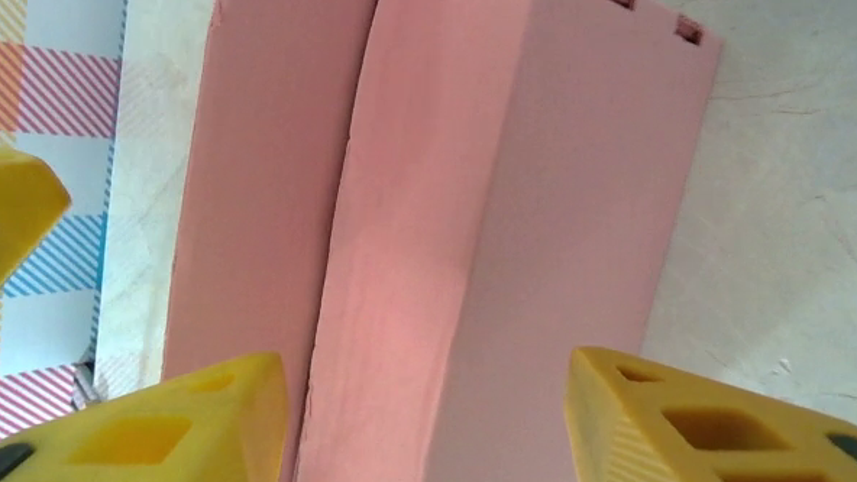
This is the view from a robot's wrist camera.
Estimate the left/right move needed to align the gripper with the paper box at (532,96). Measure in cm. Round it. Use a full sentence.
The left-right offset of the paper box at (532,96) with respect to the end effector is 2 centimetres right.
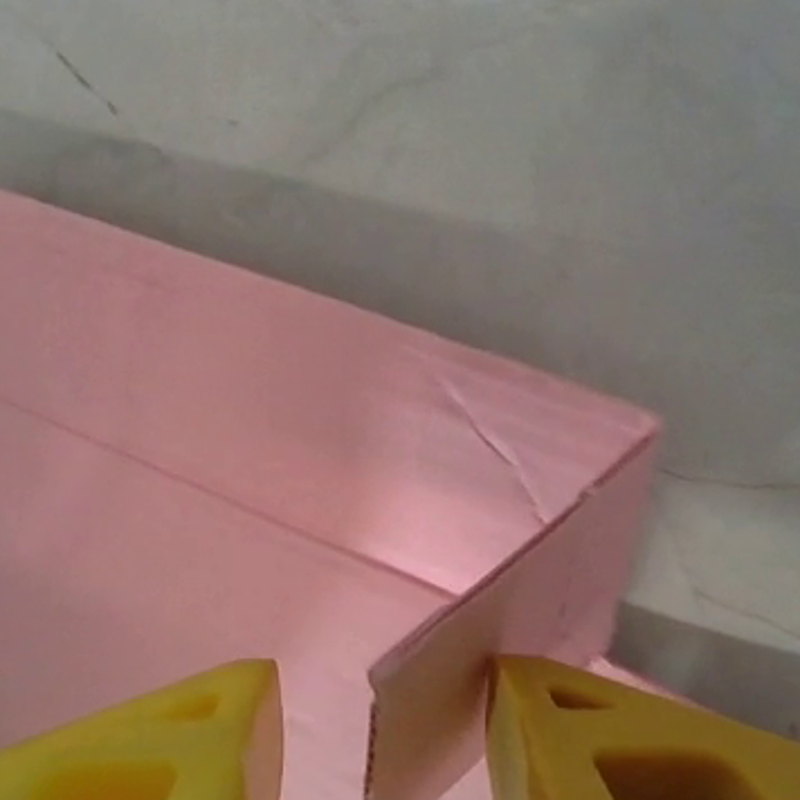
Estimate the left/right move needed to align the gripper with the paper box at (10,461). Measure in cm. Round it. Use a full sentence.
The left-right offset of the paper box with respect to the end effector is 7 centimetres left.
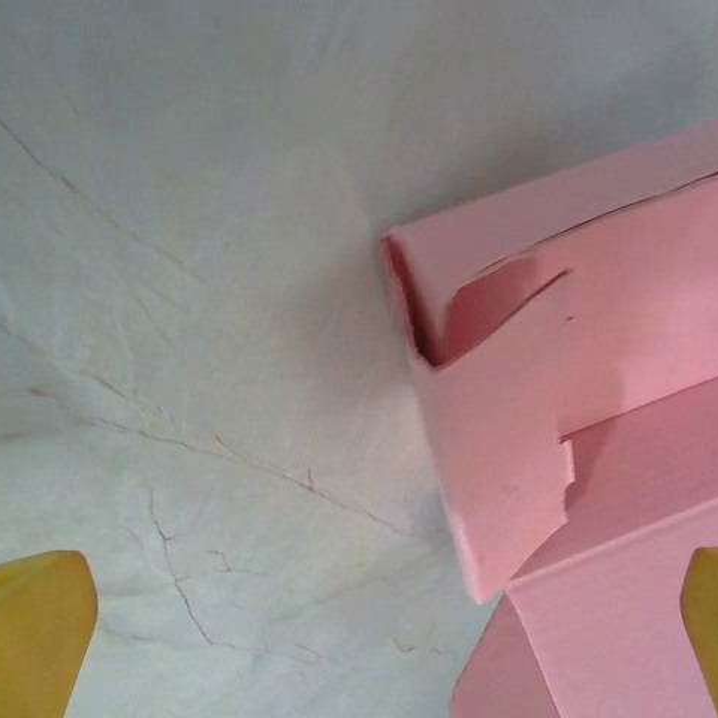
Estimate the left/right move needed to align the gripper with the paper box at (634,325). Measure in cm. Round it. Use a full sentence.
The left-right offset of the paper box with respect to the end effector is 7 centimetres right.
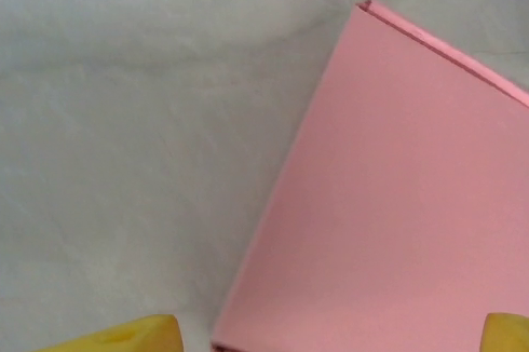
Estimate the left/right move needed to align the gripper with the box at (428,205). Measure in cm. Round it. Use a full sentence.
The left-right offset of the box at (428,205) with respect to the end effector is 4 centimetres right.
